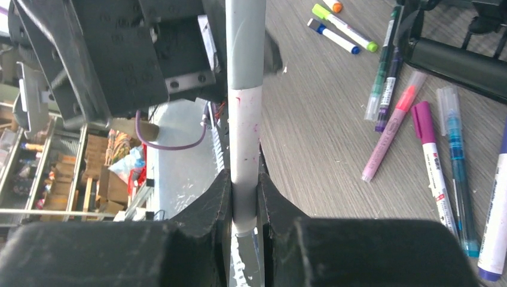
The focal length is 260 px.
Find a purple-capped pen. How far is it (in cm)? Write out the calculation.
Position in the image: (396, 63)
Edges: (378, 132), (399, 52)
Size in pixels = √((399 - 378)² + (132 - 52)²) = 83 px
Actual size ≈ 8.6 cm
Depth = focal length · actual size / size in pixels = 260 · 8.6 / 83 = 26.9 cm
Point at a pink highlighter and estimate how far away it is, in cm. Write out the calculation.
Position in the image: (418, 78)
Edges: (365, 181), (420, 72)
Size in pixels = √((420 - 365)² + (181 - 72)²) = 122 px
Actual size ≈ 11.9 cm
Depth = focal length · actual size / size in pixels = 260 · 11.9 / 122 = 25.4 cm
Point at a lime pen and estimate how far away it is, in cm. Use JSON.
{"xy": [321, 12], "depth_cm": 37.1}
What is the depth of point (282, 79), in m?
0.428
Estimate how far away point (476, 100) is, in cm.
21.4
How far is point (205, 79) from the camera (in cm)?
18.2
